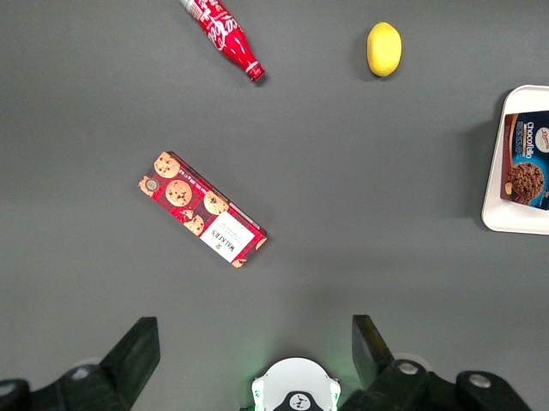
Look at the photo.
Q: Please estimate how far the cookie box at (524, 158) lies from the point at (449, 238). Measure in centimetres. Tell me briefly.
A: Around 18.4 centimeters, point to point.
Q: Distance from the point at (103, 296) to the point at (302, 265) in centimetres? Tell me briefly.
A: My estimate is 40.3 centimeters.
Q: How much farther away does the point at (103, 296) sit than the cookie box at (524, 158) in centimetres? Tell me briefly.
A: That's about 16.1 centimeters.
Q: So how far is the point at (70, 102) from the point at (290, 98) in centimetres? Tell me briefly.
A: It comes to 37.6 centimeters.
